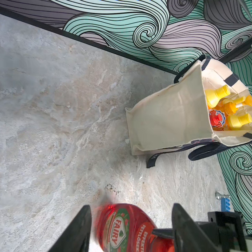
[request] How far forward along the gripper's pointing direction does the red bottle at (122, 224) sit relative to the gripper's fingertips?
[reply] approx. 96 mm
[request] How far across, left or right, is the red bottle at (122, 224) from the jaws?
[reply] 16 mm left
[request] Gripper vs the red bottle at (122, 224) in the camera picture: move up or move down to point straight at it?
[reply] down
